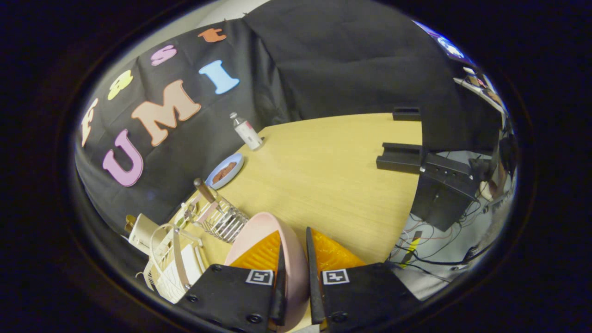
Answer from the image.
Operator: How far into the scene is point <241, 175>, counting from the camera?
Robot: 48.9 centimetres.
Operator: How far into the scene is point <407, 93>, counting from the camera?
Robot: 56.3 centimetres.
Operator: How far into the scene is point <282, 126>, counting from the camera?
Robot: 76.1 centimetres.
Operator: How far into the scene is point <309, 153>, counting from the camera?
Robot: 37.9 centimetres.
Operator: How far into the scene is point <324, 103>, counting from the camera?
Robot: 95.0 centimetres.
